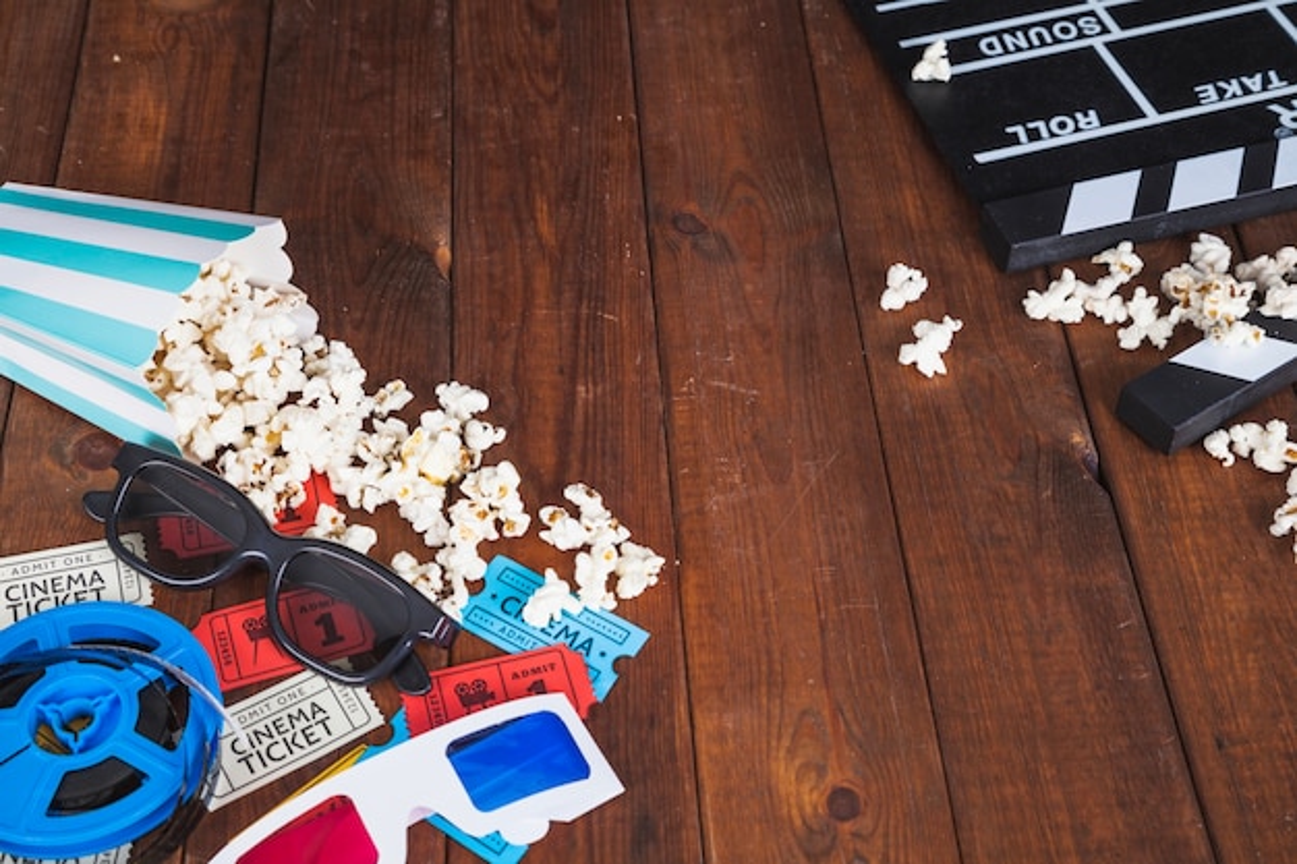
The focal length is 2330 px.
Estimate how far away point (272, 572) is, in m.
0.853
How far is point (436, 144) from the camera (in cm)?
101.7
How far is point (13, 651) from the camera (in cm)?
82.6
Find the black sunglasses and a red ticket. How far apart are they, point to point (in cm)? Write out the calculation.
Black sunglasses: pixel (299, 568), depth ≈ 85.6 cm
Red ticket: pixel (500, 684), depth ≈ 84.6 cm
Difference in the image plane ≈ 8.5 cm
Depth difference = 85.6 - 84.6 = 1.0 cm
Straight-line distance = sqrt(difference in the image plane^2 + depth difference^2) = sqrt(8.5^2 + 1.0^2) = 8.6 cm
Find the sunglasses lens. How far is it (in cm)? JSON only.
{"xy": [516, 759], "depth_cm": 82.5}
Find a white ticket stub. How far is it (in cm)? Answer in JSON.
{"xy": [289, 732], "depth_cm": 83.2}
